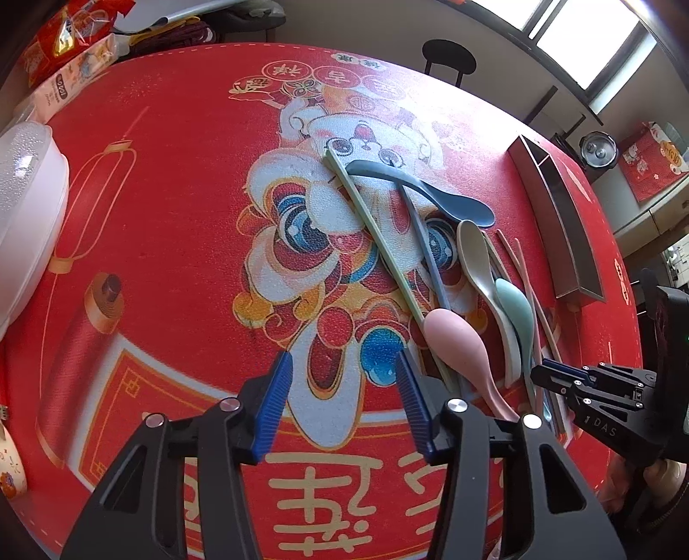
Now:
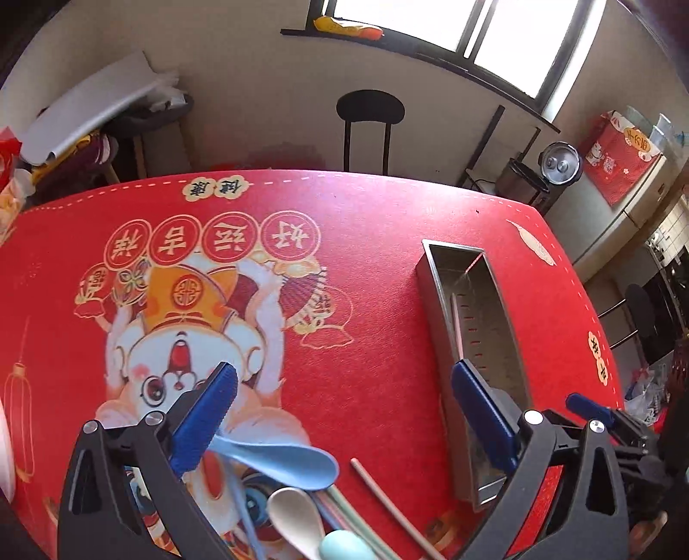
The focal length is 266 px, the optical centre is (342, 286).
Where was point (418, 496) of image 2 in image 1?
[536, 281]
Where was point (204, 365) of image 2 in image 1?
[387, 142]
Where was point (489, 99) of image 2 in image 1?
[545, 77]
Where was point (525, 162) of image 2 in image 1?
[568, 140]
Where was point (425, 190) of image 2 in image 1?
[504, 114]
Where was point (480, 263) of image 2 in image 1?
[548, 161]
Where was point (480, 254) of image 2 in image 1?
[548, 155]
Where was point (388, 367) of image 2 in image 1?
[505, 188]
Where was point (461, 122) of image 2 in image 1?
[518, 90]
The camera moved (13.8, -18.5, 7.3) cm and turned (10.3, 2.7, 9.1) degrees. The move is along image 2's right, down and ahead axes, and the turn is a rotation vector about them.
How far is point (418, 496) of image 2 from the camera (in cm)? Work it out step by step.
Same point in image 1: (536, 281)
Lens distortion: too large to triangulate
Depth by eye ~ 17.7 cm
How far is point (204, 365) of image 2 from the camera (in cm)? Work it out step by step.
Same point in image 1: (387, 142)
Lens distortion: too large to triangulate
Depth by eye ~ 20.8 cm
